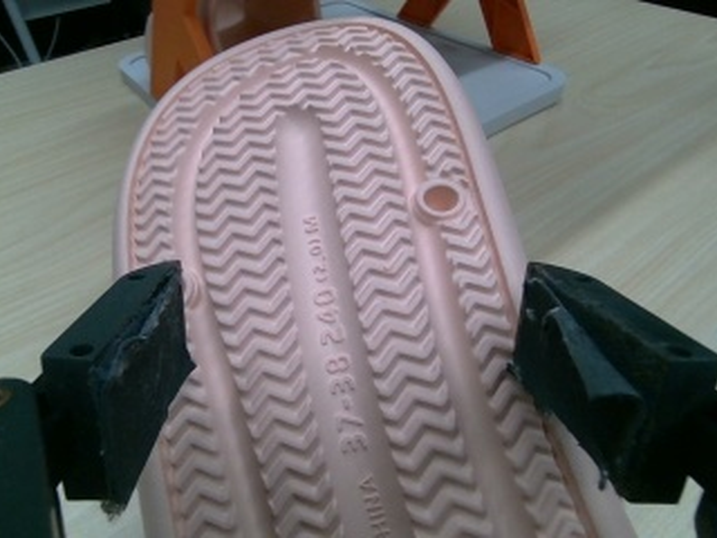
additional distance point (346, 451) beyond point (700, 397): 2 centimetres
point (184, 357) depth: 9 centimetres
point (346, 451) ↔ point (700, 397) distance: 5 centimetres
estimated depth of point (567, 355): 8 centimetres
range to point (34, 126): 33 centimetres
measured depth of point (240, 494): 8 centimetres
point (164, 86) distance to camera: 30 centimetres
